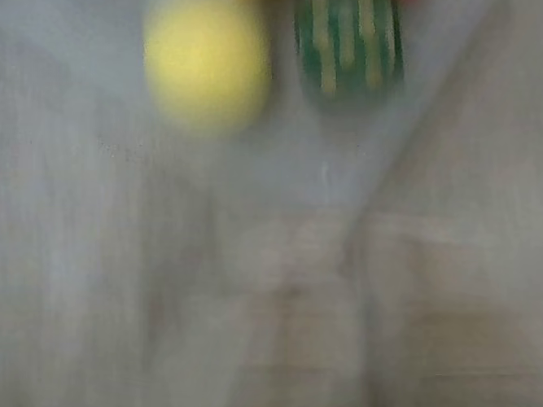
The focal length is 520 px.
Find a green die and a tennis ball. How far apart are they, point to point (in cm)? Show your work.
Green die: pixel (347, 11), depth ≈ 23.2 cm
Tennis ball: pixel (205, 44), depth ≈ 24.3 cm
Difference in the image plane ≈ 6.6 cm
Depth difference = 24.3 − 23.2 = 1.1 cm
Total distance = √(difference in the image plane² + depth difference²) = √(6.6² + 1.1²) = 6.7 cm
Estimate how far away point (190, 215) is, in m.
0.34
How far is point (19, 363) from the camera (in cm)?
41.0
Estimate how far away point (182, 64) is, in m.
0.25
